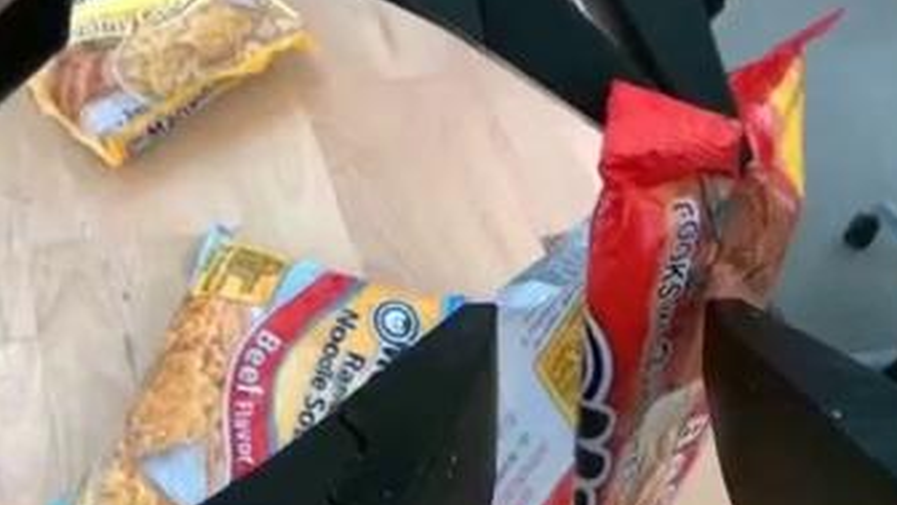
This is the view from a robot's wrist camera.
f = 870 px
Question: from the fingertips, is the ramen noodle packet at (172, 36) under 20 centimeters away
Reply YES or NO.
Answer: NO

